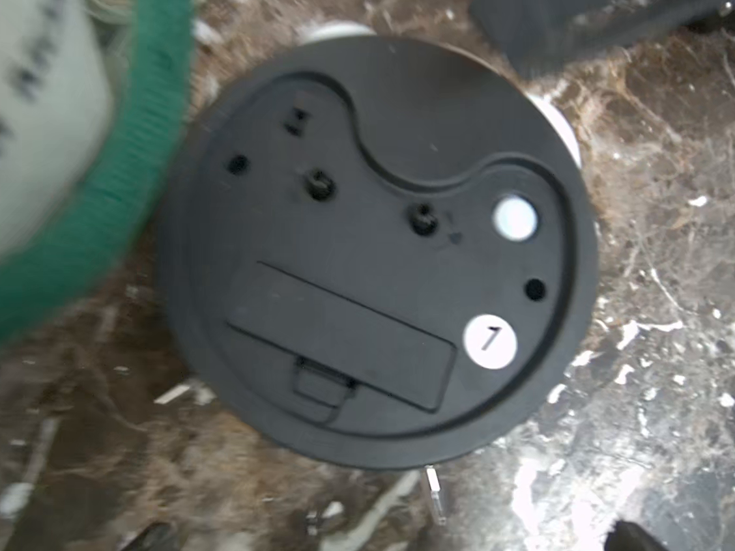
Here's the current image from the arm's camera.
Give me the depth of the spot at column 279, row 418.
4.0 inches
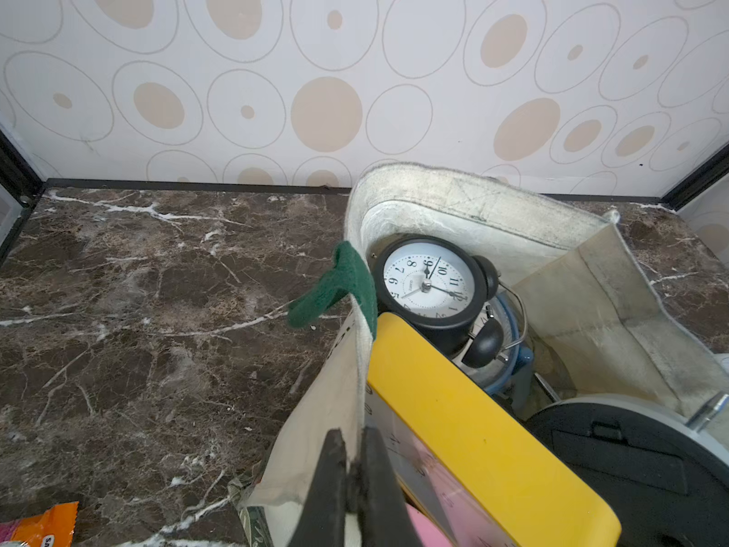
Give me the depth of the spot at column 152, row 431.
11.2 inches
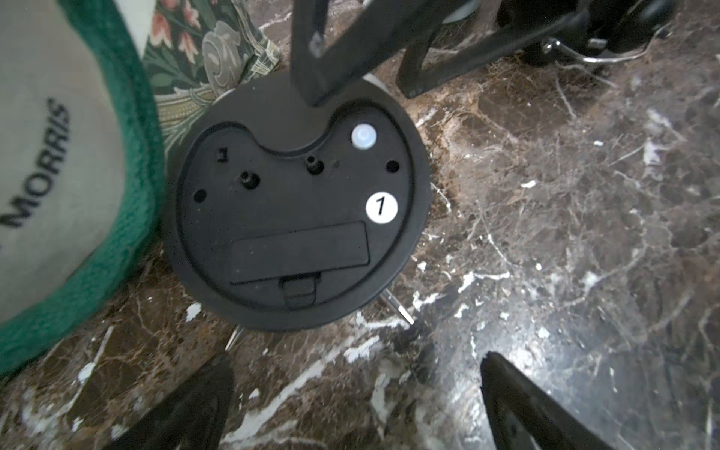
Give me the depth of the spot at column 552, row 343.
5.1 inches
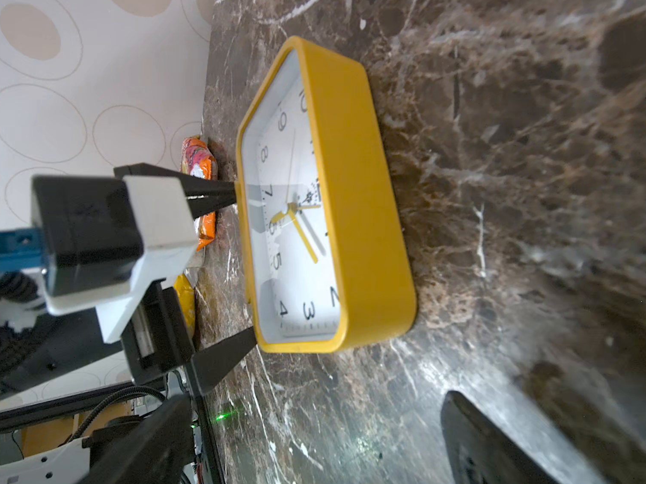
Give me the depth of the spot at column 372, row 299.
4.6 inches
